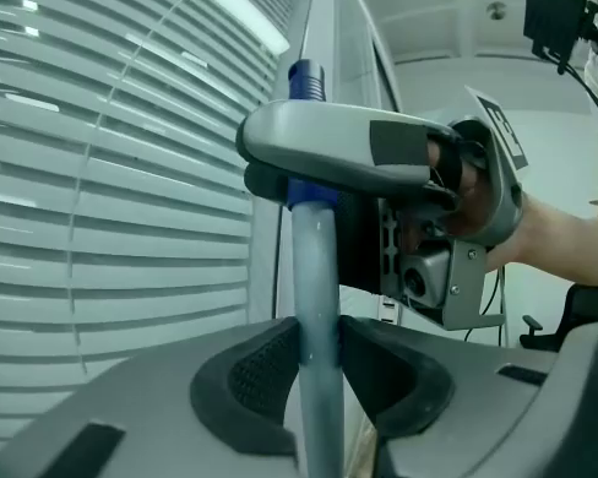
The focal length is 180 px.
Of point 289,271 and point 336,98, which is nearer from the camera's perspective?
point 289,271

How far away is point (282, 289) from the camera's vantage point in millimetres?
209

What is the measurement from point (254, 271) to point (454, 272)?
0.597ft

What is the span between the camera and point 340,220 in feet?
0.435

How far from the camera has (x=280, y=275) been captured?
205 mm

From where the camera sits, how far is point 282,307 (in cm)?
21.0

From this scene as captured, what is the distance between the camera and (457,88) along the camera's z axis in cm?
134.2

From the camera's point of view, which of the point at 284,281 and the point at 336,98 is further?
the point at 336,98

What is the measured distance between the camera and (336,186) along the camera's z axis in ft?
0.291

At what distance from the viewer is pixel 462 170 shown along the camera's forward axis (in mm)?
87

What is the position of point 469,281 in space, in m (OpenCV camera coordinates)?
(0.115, 0.031, 0.096)

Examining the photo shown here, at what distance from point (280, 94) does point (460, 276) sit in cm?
28.0

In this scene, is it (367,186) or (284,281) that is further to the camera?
(284,281)

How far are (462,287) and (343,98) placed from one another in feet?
1.528

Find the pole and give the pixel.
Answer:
[314,281]

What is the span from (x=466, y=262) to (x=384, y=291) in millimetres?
65

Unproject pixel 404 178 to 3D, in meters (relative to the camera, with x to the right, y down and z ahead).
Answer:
(0.051, -0.029, 0.077)

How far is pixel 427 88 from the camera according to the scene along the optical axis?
1558mm
